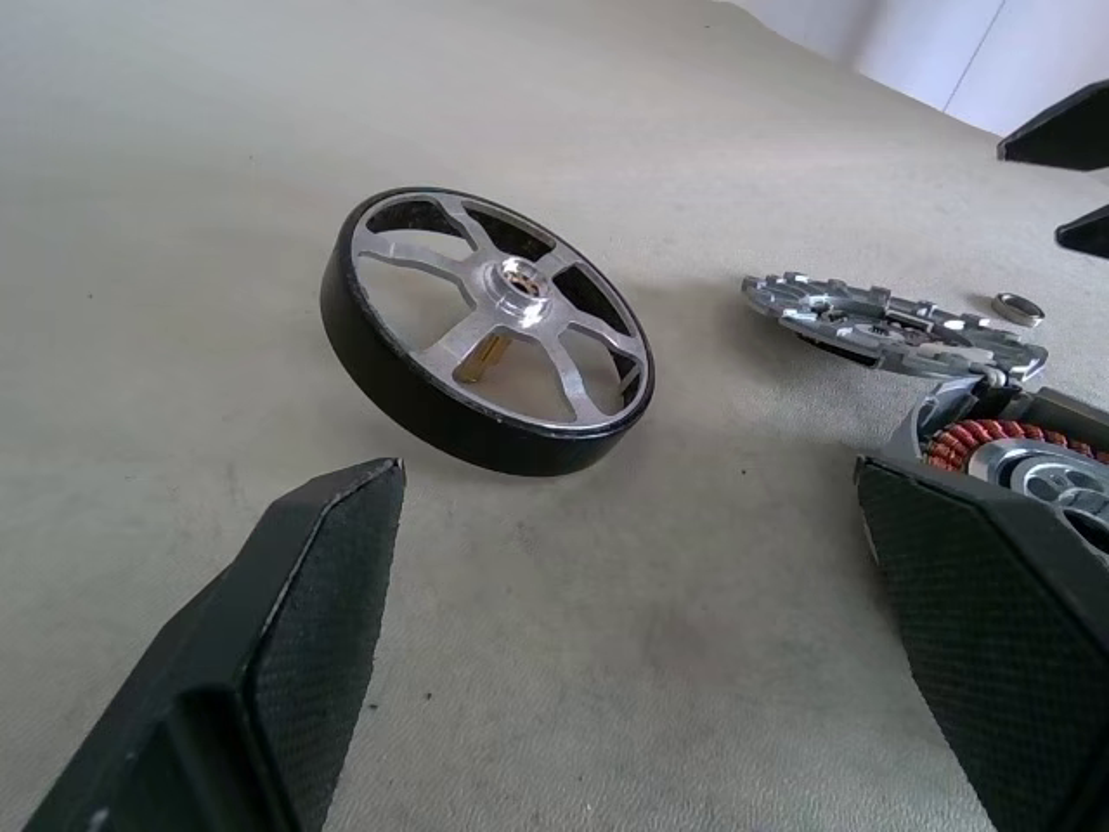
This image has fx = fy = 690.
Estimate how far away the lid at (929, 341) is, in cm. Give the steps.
Physical size ≈ 8.4 cm
Edges: (743, 288), (1036, 373)
Apparent size = √((1036 - 743)² + (373 - 288)²) = 305 px
Distance from the camera = focal length · physical size / apparent size = 690 · 8.4 / 305 = 19.0 cm
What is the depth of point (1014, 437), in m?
0.163
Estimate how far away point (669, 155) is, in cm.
33.5
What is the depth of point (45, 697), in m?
0.103
